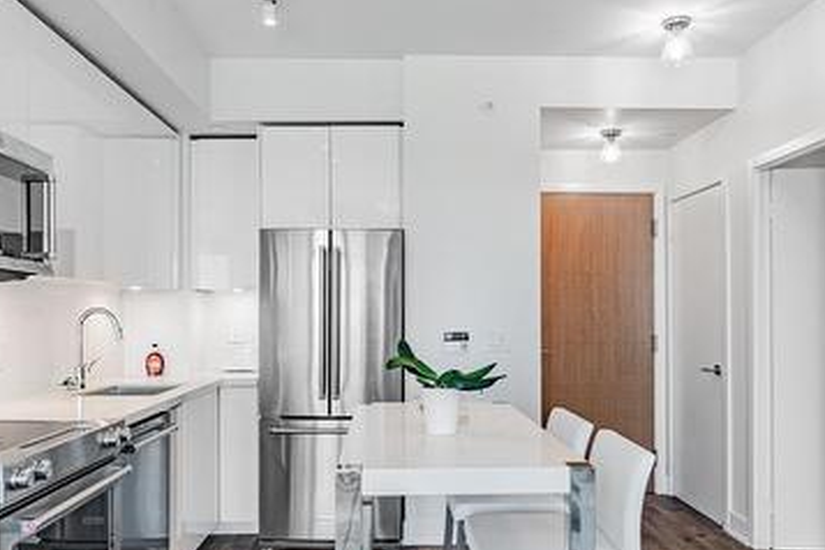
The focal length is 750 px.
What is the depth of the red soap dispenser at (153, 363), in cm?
439.5
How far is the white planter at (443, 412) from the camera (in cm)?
239.6
